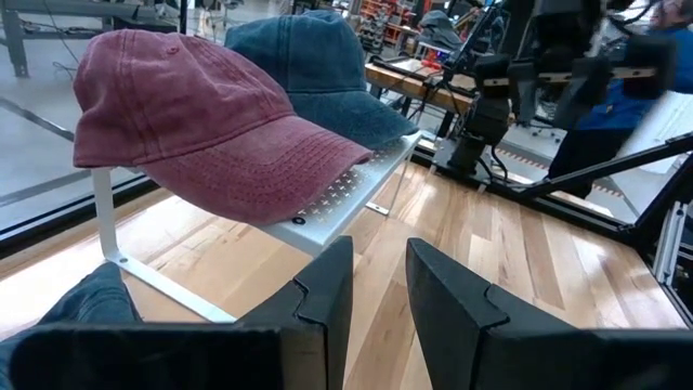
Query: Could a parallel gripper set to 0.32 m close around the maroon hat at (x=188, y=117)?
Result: yes
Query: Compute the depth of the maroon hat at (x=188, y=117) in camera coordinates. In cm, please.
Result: 23.4
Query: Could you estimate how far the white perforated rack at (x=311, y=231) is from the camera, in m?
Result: 0.242
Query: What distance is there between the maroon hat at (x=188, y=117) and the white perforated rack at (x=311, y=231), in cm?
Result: 11.2
